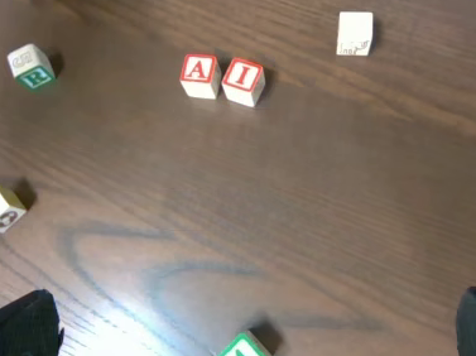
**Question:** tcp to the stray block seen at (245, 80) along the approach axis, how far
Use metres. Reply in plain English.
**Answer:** Only counting the approach direction, the stray block seen at (245, 80) is forward of the fingertip plane by 0.301 m.

